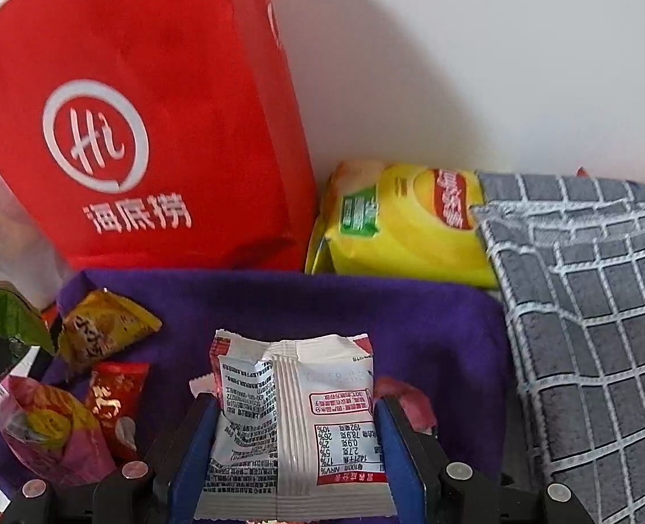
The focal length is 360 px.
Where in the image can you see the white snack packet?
[296, 427]

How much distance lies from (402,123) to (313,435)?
27.1cm

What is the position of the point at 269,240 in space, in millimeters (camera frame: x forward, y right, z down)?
(232, -35, -15)

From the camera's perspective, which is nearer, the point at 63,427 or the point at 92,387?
the point at 63,427

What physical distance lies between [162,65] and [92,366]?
0.717ft

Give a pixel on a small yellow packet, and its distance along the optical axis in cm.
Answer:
(106, 329), 22.5 cm

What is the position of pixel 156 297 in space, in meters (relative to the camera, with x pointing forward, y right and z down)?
(0.264, -0.134, 0.026)

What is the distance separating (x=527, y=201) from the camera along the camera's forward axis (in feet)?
0.78

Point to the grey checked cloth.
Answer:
(607, 335)

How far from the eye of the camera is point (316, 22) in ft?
0.76

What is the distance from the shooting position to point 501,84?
0.822 ft

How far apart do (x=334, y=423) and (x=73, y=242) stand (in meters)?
0.27

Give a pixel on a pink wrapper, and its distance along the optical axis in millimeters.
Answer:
[49, 438], 134 millimeters

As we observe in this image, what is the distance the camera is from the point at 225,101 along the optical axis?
0.520ft

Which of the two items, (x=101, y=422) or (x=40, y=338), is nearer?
(x=40, y=338)

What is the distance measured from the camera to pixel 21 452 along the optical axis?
125mm

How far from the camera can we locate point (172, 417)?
20.6cm

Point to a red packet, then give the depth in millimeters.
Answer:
(118,398), 198 millimeters

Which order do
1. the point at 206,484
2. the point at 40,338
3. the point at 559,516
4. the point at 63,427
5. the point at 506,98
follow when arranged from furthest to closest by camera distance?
the point at 506,98
the point at 63,427
the point at 40,338
the point at 206,484
the point at 559,516

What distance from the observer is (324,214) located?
0.878 ft

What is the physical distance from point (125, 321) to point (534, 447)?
297 mm

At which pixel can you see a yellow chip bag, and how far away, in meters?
(405, 225), 0.250 meters

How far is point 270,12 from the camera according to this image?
7.28 inches
